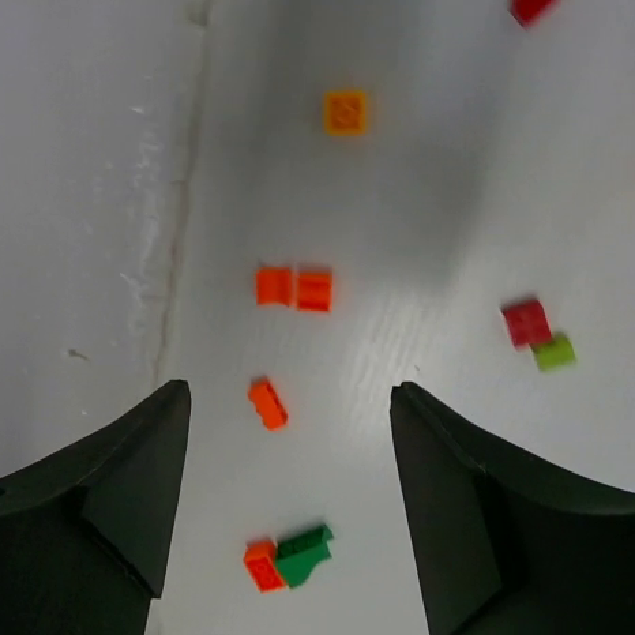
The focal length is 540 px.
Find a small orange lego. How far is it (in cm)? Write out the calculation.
Position in the image: (263, 395)
Edge pixels: (254, 381), (281, 428)
Apparent span = √((281 - 254)² + (428 - 381)²) = 54 px
Actual span ≈ 2.7 cm
Distance from the camera = focal length · actual span / apparent span = 540 · 2.7 / 54 = 27.0 cm
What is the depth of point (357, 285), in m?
0.242
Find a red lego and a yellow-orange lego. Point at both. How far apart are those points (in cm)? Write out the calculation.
Red lego: at (529, 330), depth ≈ 23.2 cm
Yellow-orange lego: at (345, 105), depth ≈ 21.3 cm
Gap in the image plane ≈ 12.1 cm
Depth gap = 23.2 - 21.3 = 1.9 cm
Distance = √(gap in the image plane² + depth gap²) = √(12.1² + 1.9²) = 12.2 cm
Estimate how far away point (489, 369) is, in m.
0.245
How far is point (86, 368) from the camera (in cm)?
27.1
